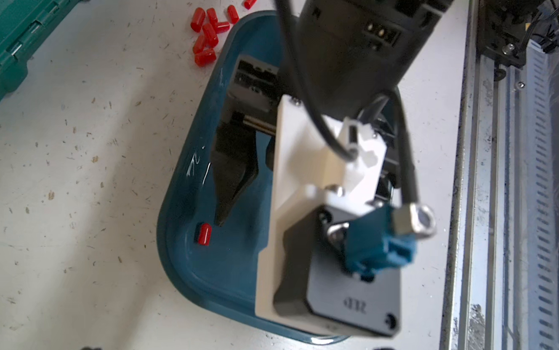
The distance of the surface at (497, 93) from the surface at (480, 347) is about 303 mm.
The distance of the surface at (448, 167) from the surface at (250, 330) is about 286 mm.
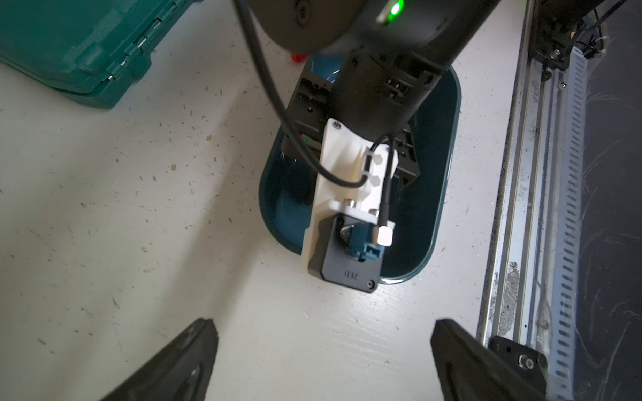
The distance of the surface at (461, 308) from the surface at (147, 213) is about 351 mm.
The distance of the surface at (124, 180) from the surface at (328, 120) is about 213 mm.
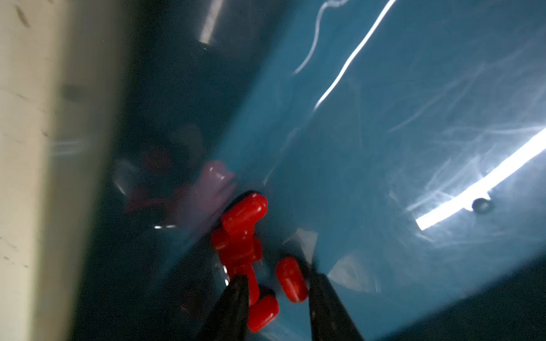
The distance of the surface at (310, 155) from the surface at (142, 59) is about 65 mm.
The distance of the surface at (510, 214) from the surface at (389, 270) is about 49 mm.
